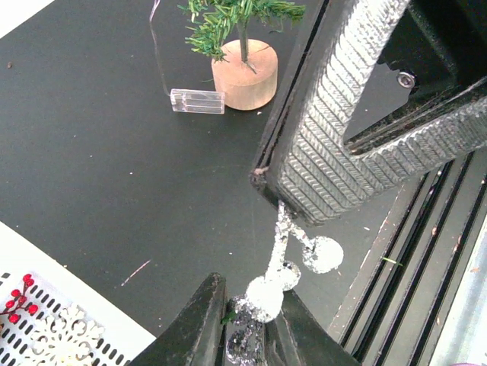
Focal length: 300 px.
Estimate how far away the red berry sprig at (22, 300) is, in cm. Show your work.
True size: about 3.4 cm
Endpoints: (11, 292), (37, 310)
Size in pixels = sqrt((37 - 11)^2 + (310 - 292)^2) = 32 px
Depth = focal length * true size / size in pixels = 300 * 3.4 / 32 = 31.9 cm
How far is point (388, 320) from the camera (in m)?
0.33
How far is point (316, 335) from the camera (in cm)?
5.6
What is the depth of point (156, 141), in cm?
42.9
